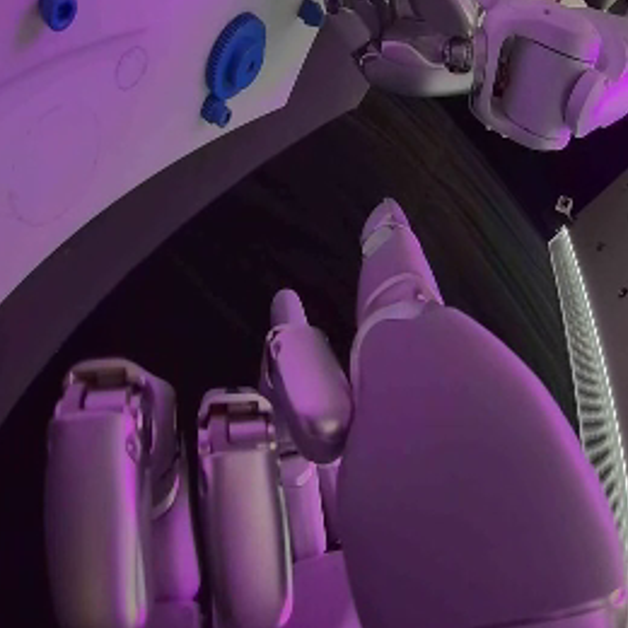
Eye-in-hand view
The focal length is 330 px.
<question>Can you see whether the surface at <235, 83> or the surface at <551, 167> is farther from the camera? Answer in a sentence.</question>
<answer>The surface at <551, 167> is deeper.</answer>
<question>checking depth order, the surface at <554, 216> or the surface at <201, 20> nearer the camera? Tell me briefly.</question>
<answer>Looks like the surface at <201, 20>.</answer>
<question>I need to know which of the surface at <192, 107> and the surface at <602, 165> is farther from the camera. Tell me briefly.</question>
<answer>Probably the surface at <602, 165>.</answer>
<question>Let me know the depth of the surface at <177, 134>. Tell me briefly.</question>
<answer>257 millimeters or so.</answer>
